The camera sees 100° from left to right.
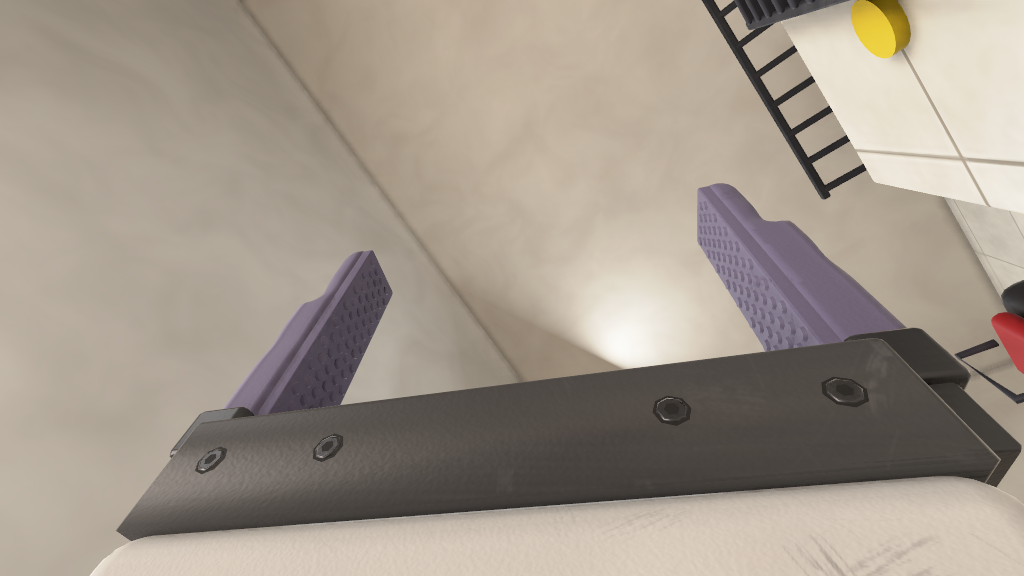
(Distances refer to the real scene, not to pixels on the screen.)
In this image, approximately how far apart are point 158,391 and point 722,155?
2605 millimetres

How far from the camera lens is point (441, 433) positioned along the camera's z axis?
63mm

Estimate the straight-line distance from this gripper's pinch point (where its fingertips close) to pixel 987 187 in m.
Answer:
0.429

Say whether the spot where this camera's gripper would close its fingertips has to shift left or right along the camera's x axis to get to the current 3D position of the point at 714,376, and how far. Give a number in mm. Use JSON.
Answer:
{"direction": "right", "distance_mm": 22}

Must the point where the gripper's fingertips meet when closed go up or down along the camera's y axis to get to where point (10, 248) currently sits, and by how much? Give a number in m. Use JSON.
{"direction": "up", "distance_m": 0.097}

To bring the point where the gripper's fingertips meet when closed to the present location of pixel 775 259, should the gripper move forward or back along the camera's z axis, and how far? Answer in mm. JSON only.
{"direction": "back", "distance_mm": 54}

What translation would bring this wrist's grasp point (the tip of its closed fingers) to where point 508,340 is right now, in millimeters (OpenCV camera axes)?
(-31, 379, 2859)

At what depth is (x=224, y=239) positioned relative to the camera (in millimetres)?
1780

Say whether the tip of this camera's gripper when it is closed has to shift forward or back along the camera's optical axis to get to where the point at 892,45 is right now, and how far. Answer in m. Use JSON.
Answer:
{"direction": "forward", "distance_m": 0.182}

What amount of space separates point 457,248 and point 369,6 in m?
1.500

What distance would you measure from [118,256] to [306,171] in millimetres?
1123

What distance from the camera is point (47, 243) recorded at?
4.263 feet

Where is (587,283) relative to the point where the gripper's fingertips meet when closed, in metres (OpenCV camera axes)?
(0.467, -0.013, 2.571)

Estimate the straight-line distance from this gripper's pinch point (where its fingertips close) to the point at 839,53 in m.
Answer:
0.481

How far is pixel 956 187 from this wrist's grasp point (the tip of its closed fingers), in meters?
0.462

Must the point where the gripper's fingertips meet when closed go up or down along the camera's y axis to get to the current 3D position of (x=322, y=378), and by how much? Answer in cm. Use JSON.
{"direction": "down", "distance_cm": 3.9}

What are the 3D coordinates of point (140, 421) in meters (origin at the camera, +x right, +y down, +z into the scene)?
(-1.077, 0.387, 1.257)

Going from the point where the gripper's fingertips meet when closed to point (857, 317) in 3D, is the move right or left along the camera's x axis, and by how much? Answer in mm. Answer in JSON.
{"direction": "right", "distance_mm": 56}

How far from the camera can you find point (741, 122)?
2.222 m

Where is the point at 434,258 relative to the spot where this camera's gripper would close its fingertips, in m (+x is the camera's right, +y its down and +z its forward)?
(-0.535, -0.186, 2.806)
